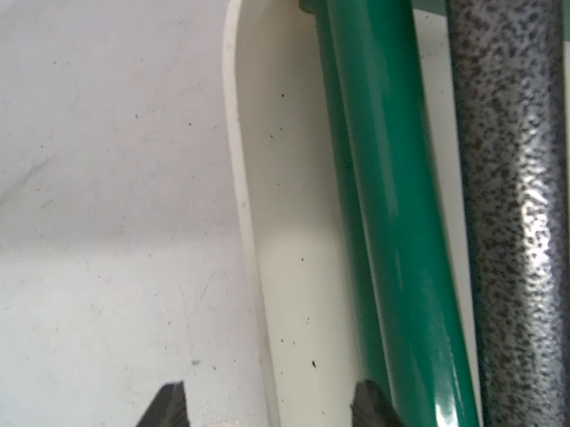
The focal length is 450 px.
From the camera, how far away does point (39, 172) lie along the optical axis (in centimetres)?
15.1

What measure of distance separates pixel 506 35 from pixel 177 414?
0.308 ft

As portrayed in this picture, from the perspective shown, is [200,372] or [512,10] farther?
[200,372]

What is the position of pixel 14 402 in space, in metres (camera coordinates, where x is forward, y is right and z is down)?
(0.160, -0.095, 0.060)

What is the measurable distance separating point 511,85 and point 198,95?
4.01 inches

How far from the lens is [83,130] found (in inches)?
5.98

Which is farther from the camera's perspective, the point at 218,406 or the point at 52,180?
the point at 218,406

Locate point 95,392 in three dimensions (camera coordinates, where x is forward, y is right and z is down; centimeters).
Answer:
(16.5, -6.8, 5.8)

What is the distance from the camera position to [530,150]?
0.097 metres

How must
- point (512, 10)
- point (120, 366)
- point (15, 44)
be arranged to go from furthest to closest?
point (120, 366) → point (15, 44) → point (512, 10)

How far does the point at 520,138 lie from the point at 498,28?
2.2 cm

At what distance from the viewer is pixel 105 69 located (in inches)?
5.92

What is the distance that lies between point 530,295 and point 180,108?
11.6 cm

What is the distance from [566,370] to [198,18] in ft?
0.467

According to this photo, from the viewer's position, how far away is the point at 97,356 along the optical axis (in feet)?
0.535

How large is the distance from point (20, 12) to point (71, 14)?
0.68 inches

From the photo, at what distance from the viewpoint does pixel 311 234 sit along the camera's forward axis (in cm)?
17.1

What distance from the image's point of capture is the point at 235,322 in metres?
0.171

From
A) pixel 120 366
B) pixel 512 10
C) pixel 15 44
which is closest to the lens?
pixel 512 10

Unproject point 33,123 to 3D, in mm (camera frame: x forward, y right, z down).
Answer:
(148, -88, -30)

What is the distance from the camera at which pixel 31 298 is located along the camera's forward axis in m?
0.156

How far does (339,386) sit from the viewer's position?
18.0 cm

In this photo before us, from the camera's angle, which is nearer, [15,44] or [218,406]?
[15,44]
